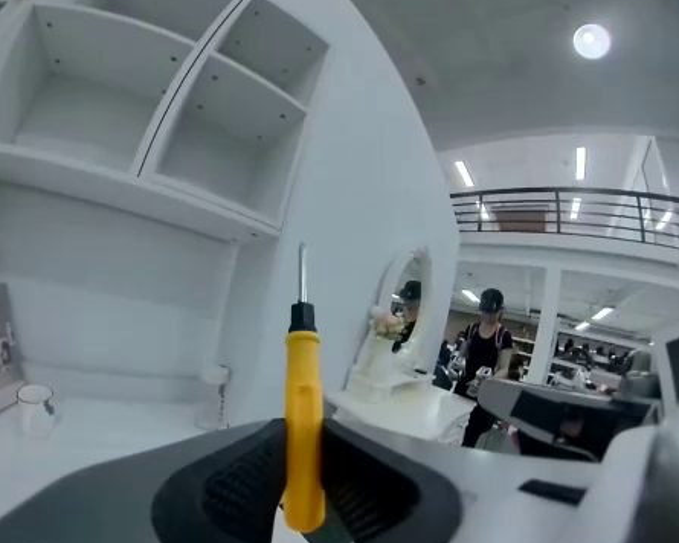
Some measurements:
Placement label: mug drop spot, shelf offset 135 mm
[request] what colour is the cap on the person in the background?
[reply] Black
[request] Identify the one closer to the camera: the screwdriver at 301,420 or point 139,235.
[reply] screwdriver at 301,420
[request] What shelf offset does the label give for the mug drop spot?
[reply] The label gives a shelf offset of 135 mm.
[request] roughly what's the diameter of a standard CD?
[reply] About 12 cm
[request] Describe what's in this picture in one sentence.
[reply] A gripper holds a small hand tool upright in front of white shelving and a white desk, with a vanity mirror, a person in a cap and a railed upper level in the background.
